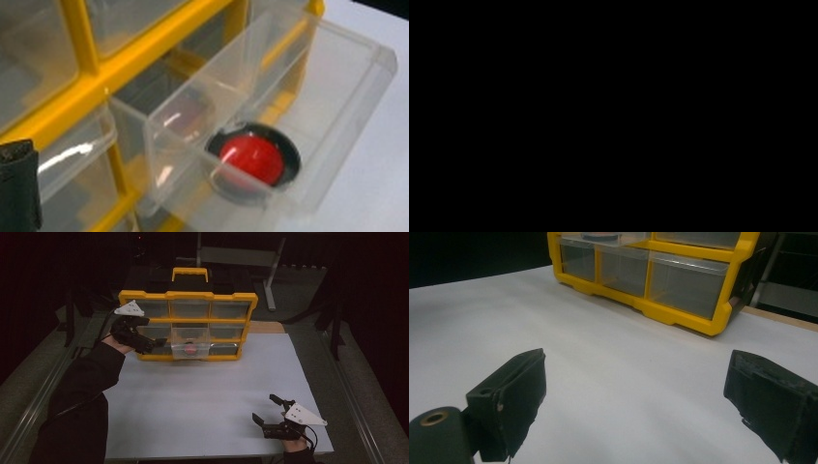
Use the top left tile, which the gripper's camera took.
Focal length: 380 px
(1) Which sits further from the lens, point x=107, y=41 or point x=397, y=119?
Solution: point x=397, y=119
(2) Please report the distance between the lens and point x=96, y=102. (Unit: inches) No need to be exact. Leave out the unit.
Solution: 6
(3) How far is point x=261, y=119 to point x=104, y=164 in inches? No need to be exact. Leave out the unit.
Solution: 5
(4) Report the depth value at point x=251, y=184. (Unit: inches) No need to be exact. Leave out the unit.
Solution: 6
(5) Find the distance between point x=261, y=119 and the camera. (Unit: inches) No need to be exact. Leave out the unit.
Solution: 11
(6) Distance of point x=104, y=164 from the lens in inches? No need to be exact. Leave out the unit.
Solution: 8
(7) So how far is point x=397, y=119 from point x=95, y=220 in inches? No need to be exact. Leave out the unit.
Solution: 15
